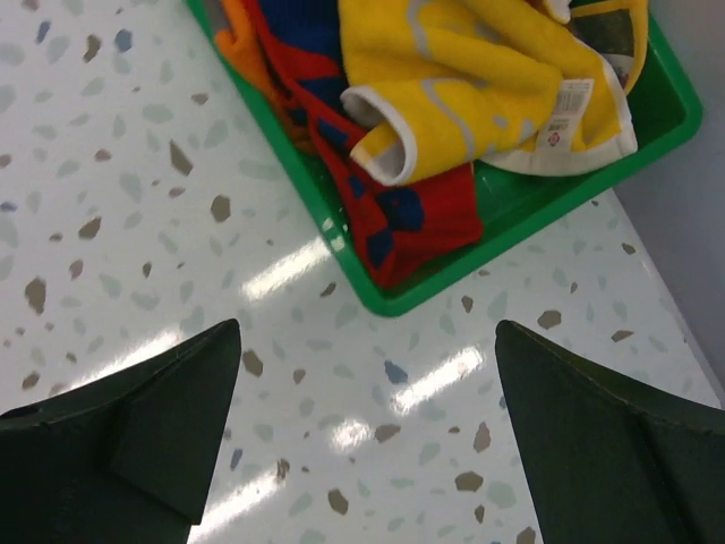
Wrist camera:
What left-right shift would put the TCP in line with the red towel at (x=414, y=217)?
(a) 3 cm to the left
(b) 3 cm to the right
(b)
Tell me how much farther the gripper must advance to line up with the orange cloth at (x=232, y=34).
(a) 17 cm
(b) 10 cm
(a)
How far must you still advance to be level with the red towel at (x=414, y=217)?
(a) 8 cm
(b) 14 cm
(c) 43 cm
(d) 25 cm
(b)
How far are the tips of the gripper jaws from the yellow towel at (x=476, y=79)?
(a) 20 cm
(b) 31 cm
(a)
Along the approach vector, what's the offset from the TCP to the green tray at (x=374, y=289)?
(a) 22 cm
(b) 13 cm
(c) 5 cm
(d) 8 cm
(d)
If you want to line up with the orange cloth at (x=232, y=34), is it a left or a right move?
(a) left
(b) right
(a)
